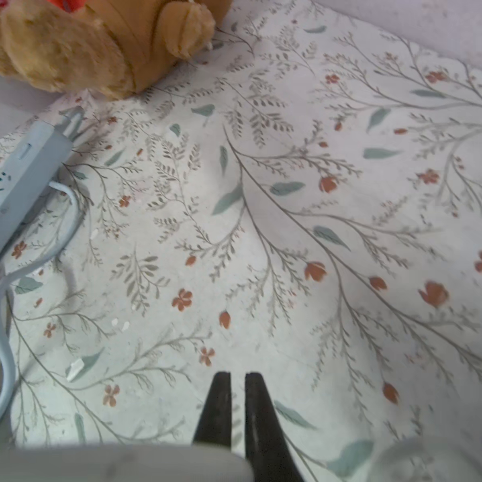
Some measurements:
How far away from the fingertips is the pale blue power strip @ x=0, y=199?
0.317 metres

